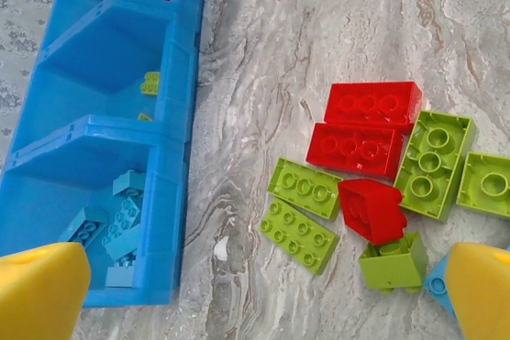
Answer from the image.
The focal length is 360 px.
Could you work out how far sideways the hand has to go to line up with the lime brick located at (302, 185)?
Answer:
Just about 1.2 in to the right.
Could you work out how far sideways the hand has to go to line up with the red lego located at (371, 104)?
Answer:
Just about 3.0 in to the right.
Could you work out how far sideways the hand has to go to line up with the green brick located at (307, 242)?
Answer:
Just about 1.3 in to the right.
Along the gripper's pointing direction, would the green brick located at (307, 242) lie beyond a 3 in advance? (Y/N)
Answer:
Y
